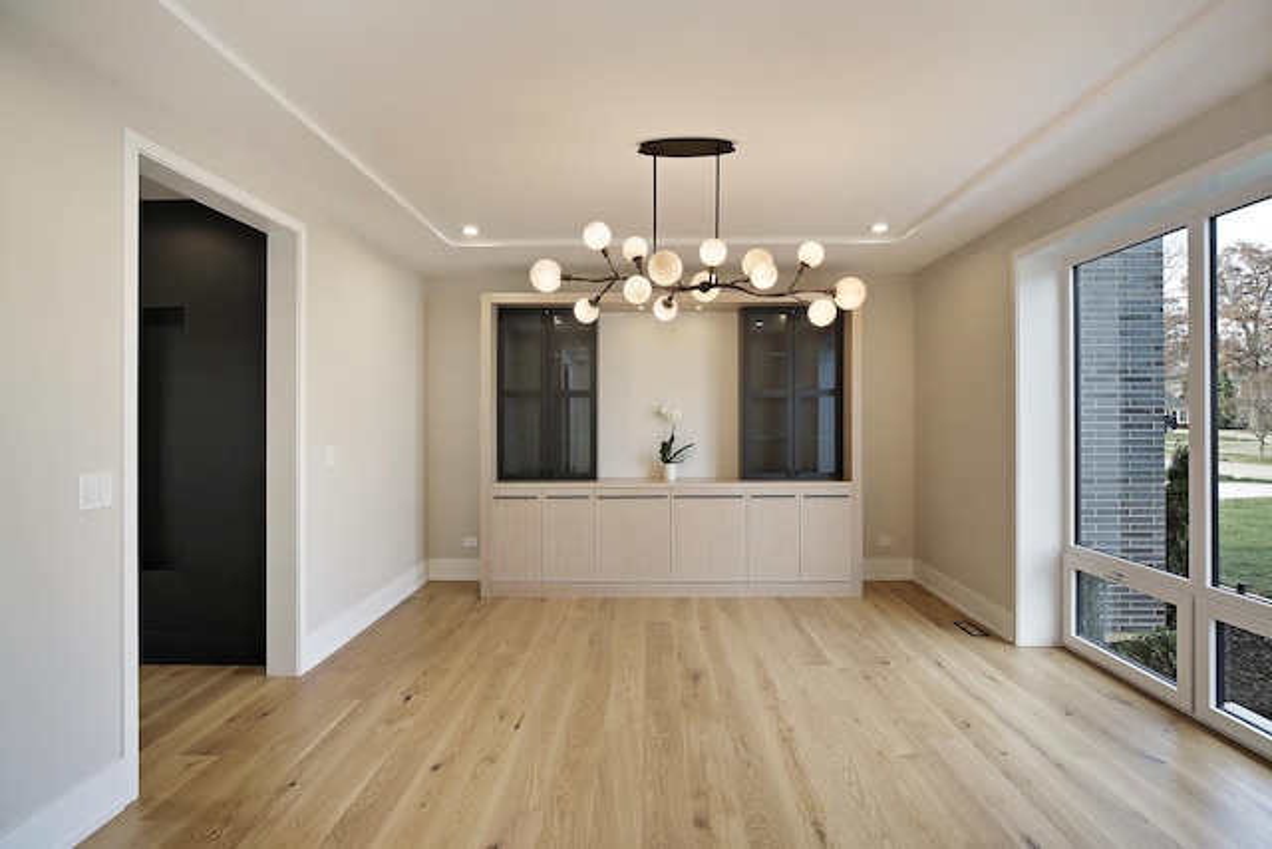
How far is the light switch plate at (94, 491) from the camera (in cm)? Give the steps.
Opposite edges: (95, 472), (95, 509)
Physical size ≈ 13.2 cm
Size in pixels = 509 − 472 = 37 px
Focal length ≈ 660 px
Depth = focal length × physical size ÷ size in pixels = 660 × 13.2 ÷ 37 = 235.5 cm
